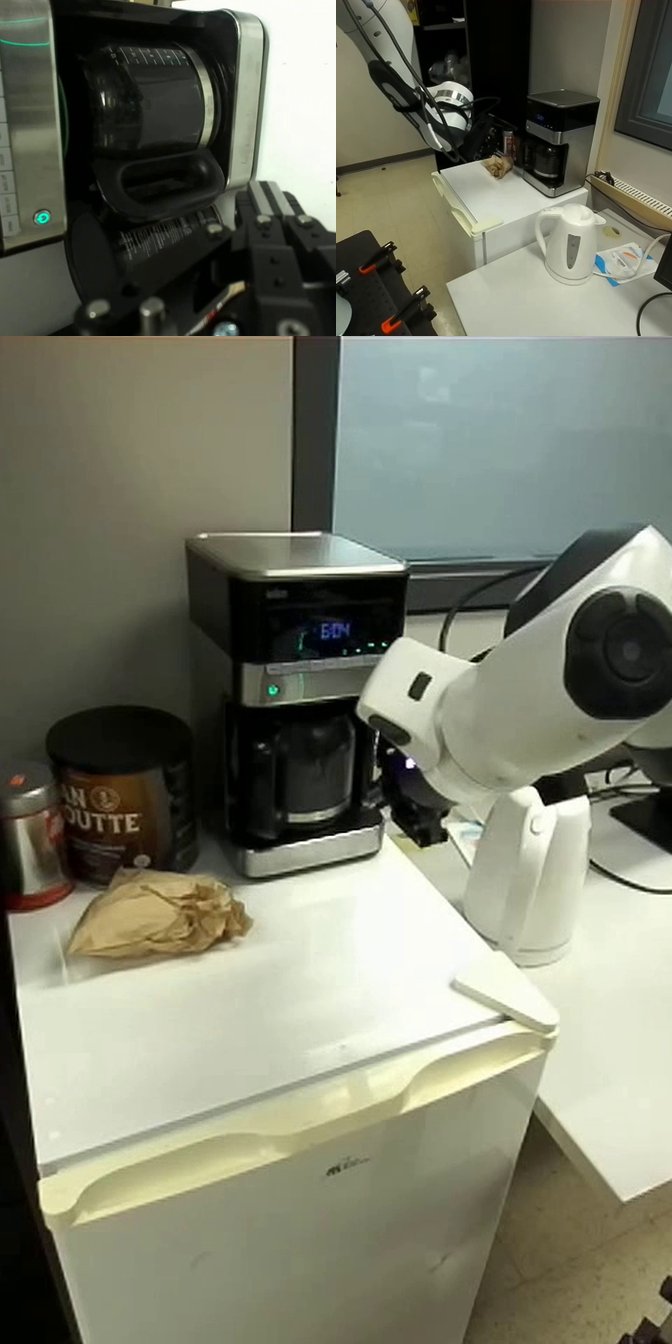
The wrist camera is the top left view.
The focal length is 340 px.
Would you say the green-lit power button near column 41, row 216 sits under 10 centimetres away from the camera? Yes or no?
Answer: no
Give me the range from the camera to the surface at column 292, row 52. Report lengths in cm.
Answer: roughly 33.5 centimetres
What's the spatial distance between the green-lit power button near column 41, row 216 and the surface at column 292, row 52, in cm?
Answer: roughly 27.6 centimetres
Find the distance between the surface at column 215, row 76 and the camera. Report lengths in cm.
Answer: roughly 34.7 centimetres
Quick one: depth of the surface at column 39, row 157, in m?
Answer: roughly 0.257 metres
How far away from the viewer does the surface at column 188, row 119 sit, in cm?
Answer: roughly 33.4 centimetres
